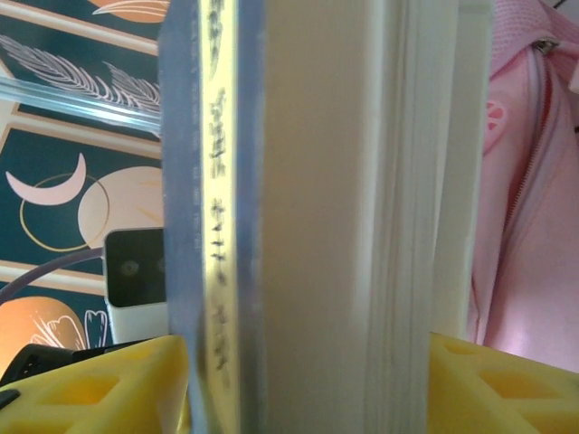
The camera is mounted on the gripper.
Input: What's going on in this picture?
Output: A blurry close-up shows what look like books or notebooks standing between two yellow gripper fingers, with a pink bag on the right and a dark patterned surface on the left.
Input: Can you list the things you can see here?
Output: I can see book-like items, yellow gripper fingers, a pink bag with a zipper, a small white and black device, a cable, and a dark surface decorated with moons and feathers.
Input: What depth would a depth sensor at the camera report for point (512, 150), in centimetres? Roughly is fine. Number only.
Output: 19
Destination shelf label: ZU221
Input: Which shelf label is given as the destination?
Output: The destination shelf label is ZU221.
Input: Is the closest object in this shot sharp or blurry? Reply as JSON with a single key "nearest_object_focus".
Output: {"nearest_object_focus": "blurry"}
